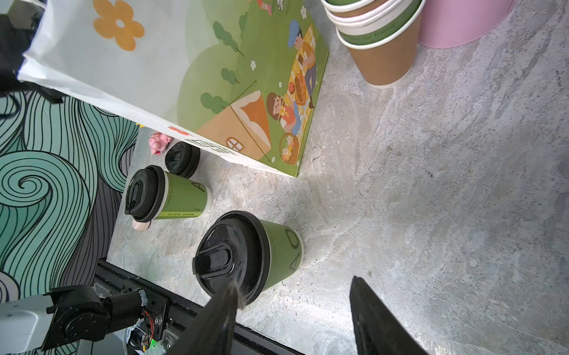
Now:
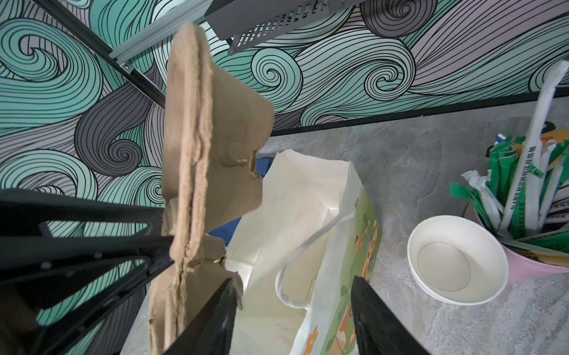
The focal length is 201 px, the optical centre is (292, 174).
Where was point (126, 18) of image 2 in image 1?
out of view
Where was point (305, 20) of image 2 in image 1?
out of view
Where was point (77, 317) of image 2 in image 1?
moved
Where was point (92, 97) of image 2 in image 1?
out of view
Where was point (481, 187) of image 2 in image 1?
out of view
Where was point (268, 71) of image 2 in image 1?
out of view
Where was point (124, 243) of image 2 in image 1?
moved
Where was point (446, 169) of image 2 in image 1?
out of view
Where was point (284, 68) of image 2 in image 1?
out of view
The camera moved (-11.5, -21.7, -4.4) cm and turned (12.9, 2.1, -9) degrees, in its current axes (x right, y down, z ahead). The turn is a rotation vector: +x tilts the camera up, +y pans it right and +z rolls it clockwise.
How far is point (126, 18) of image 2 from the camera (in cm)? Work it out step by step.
In image 1: out of view, so can't triangulate
Estimated depth ≈ 50.2 cm
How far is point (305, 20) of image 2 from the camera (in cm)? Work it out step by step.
In image 1: out of view, so can't triangulate
Estimated depth ≈ 28.7 cm
